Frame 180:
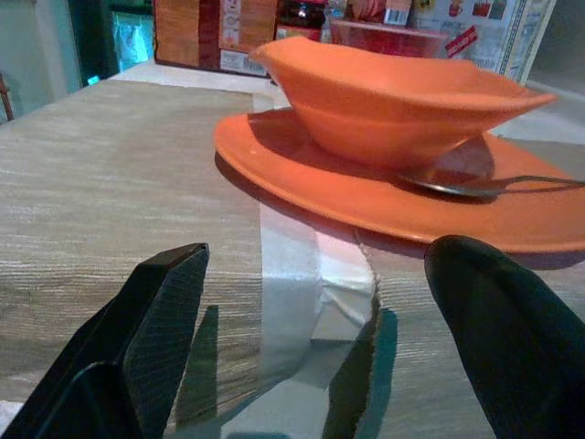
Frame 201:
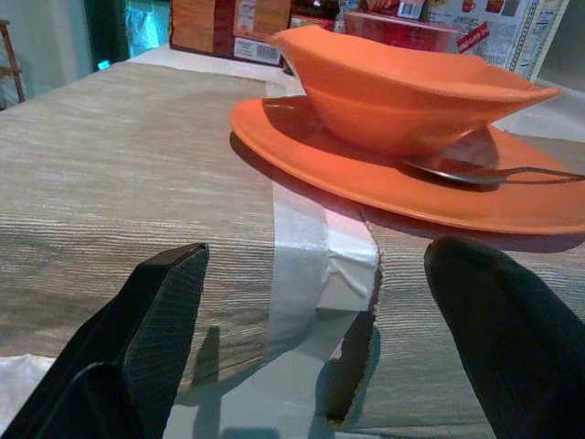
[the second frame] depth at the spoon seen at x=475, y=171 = 24 cm
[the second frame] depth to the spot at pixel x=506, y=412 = 7 cm
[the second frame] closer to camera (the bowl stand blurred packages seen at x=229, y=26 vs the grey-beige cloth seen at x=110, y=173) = the grey-beige cloth
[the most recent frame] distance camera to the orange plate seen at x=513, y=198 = 22 cm
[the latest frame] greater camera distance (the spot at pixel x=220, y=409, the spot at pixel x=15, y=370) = the spot at pixel x=220, y=409
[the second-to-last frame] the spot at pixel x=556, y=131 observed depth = 43 cm
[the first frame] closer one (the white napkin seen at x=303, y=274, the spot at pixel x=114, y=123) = the white napkin seen at x=303, y=274
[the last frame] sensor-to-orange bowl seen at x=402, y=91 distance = 19 cm
